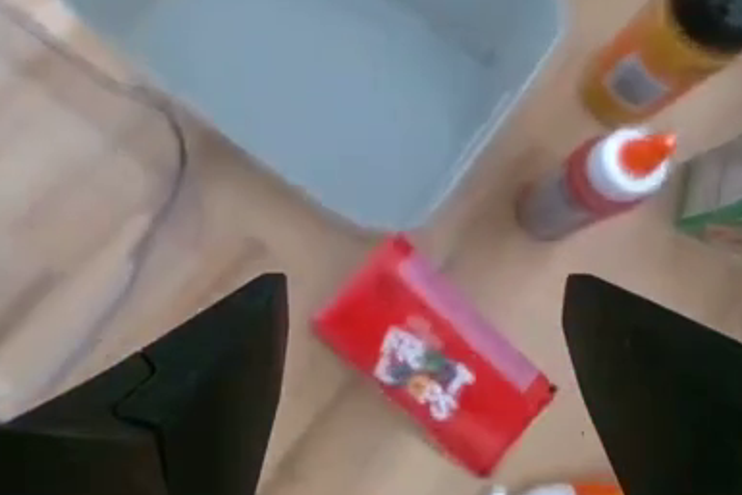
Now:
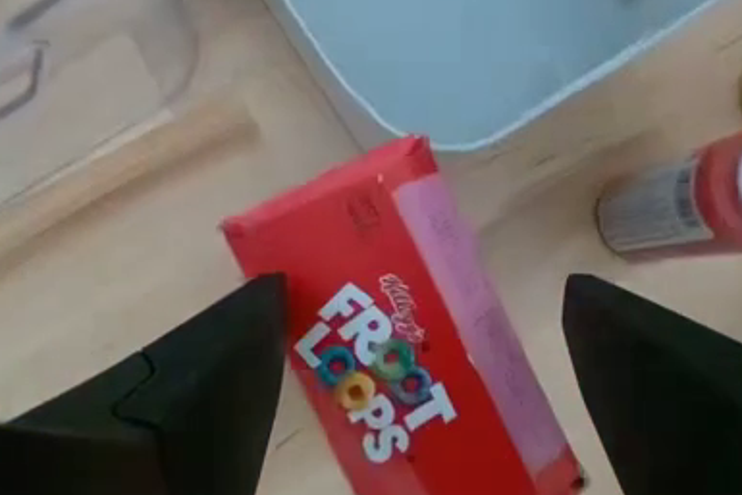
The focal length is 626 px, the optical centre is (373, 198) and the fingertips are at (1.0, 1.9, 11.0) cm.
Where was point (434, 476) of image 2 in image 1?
[476, 416]
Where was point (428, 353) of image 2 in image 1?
[448, 351]
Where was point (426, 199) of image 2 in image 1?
[417, 267]
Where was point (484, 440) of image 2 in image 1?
[493, 386]
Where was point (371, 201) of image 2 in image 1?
[386, 281]
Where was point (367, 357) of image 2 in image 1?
[416, 365]
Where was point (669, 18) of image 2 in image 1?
[516, 80]
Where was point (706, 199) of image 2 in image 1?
[577, 194]
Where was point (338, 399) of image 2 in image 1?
[408, 392]
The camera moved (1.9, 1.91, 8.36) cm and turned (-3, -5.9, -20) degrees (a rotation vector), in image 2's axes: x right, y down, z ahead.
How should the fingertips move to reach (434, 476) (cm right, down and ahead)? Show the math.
In image 1: (476, 416)
Lens distortion: small
Corrected for the turn = (476, 416) rotated by (3, 5.9, 20) degrees = (464, 417)
Parallax in y = 417 - 476 = -59 px
Pixels from centre = 417 - 198 = 219 px
Depth = (focal length · move down - pixels from centre · move ahead) / parallax = (626 · 1.91 - 219 · 8.36) / (-59) = (1195.66 - 1830.84) / (-59) = -635.18 / (-59) = 10.8 cm
Right of the camera = (x - centre x) · depth / focal length = (434 - 373) · 10.8 / 626 = 1.1 cm
Down from the camera = (y - centre y) · depth / focal length = (476 - 198) · 10.8 / 626 = 4.8 cm
From the fingertips = (right, down, depth) - fingertips = (1.1, 4.8, 10.8) - (1.0, 1.9, 11.0) = (0.1, 2.9, -0.2) cm
Is that point where the fingertips would close? no
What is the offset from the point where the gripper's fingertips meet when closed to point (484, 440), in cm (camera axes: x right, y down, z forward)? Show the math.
In image 1: (493, 386)
Lens distortion: small
Corrected for the turn = (493, 386) rotated by (3, 5.9, 20) degrees = (491, 395)
Parallax in y = 395 - 440 = -45 px
Pixels from centre = 395 - 198 = 197 px
Depth = (focal length · move down - pixels from centre · move ahead) / parallax = (626 · 1.91 - 197 · 8.36) / (-45) = (1195.66 - 1646.92) / (-45) = -451.26 / (-45) = 10.0 cm
Right of the camera = (x - centre x) · depth / focal length = (484 - 373) · 10.0 / 626 = 1.8 cm
Down from the camera = (y - centre y) · depth / focal length = (440 - 198) · 10.0 / 626 = 3.9 cm
From the fingertips = (right, down, depth) - fingertips = (1.8, 3.9, 10.0) - (1.0, 1.9, 11.0) = (0.8, 2.0, -1.0) cm
Is that point where the fingertips would close? maybe
